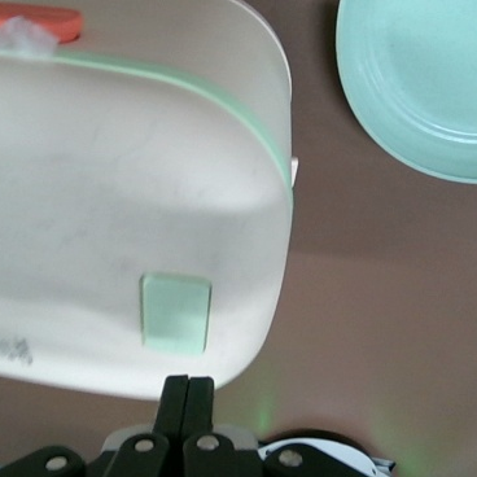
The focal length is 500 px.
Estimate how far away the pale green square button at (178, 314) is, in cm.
19.4
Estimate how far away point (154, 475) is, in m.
0.099
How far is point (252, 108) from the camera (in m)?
0.184
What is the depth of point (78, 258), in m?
0.179
